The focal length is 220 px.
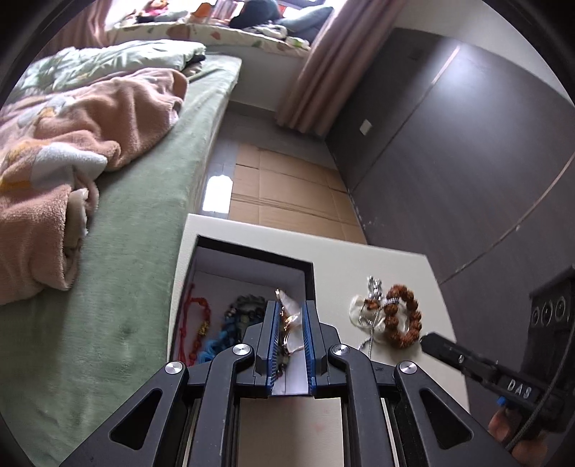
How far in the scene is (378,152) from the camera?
41.37 inches

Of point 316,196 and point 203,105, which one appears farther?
point 316,196

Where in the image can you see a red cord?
(191,323)

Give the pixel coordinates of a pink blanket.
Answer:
(72, 143)

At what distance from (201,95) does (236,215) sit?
496 mm

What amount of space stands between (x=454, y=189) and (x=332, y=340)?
84.7 centimetres

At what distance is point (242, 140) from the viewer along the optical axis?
3.937 ft

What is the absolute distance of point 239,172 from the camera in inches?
40.14

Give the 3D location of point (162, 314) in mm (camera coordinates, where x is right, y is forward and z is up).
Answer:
(-117, 175, -60)

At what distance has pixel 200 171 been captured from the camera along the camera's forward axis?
38.0 cm

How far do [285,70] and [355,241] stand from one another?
1.25 m

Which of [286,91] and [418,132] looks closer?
[418,132]

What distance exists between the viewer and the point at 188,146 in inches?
12.76

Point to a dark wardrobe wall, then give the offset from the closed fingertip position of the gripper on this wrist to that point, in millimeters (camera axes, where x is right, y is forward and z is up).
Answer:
(467, 161), offset (656, 438, 359)

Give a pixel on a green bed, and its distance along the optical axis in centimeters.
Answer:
(137, 233), 20.0 centimeters

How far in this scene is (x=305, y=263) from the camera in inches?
7.64

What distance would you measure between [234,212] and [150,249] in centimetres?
69.3

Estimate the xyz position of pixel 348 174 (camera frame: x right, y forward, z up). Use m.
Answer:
(0.372, 1.308, 0.477)

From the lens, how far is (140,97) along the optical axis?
0.771 ft

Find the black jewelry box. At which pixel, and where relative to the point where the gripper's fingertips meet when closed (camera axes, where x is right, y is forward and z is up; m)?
(252, 257), offset (-0.032, 0.056, 0.029)

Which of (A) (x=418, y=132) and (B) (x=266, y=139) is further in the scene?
(B) (x=266, y=139)

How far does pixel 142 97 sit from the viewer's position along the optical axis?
0.24 meters
